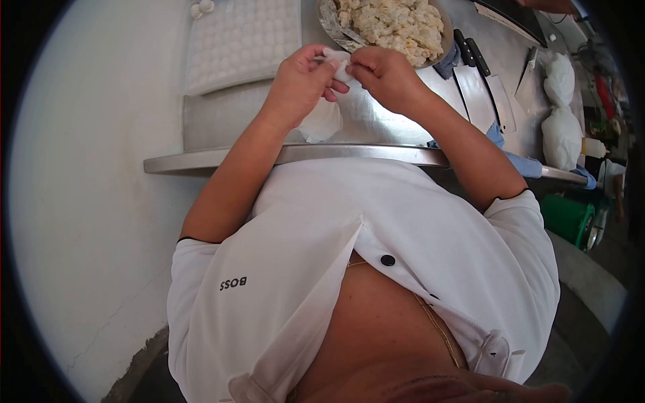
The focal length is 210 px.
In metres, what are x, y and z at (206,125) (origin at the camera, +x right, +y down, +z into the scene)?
(-0.300, -0.173, 0.436)

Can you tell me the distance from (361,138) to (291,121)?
0.23 meters

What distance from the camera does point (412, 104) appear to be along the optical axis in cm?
22.1

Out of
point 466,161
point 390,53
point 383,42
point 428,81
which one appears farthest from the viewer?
point 428,81

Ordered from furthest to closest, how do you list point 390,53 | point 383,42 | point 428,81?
point 428,81
point 383,42
point 390,53

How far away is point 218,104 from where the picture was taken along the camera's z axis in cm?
42.1

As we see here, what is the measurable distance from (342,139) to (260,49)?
28.0cm

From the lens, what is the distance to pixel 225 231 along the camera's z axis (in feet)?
0.81

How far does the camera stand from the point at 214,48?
1.154 ft

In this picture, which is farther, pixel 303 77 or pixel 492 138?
pixel 492 138

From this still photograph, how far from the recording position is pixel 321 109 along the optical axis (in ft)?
1.37

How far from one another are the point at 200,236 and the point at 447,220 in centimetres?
30.0

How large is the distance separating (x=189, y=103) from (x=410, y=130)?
0.57 m

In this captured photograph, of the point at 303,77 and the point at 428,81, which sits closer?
the point at 303,77

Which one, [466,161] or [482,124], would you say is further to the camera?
[482,124]

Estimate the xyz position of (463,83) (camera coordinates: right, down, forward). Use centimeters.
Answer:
(35.0, -28.2, 38.2)

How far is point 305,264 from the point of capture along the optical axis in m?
0.16

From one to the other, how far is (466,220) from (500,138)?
0.46 metres

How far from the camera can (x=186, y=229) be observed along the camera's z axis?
0.25m

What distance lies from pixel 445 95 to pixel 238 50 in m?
0.50

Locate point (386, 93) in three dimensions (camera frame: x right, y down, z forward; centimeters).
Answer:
(7.5, -12.4, 22.4)

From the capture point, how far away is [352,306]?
5.30 inches

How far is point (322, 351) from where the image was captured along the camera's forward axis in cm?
11.1
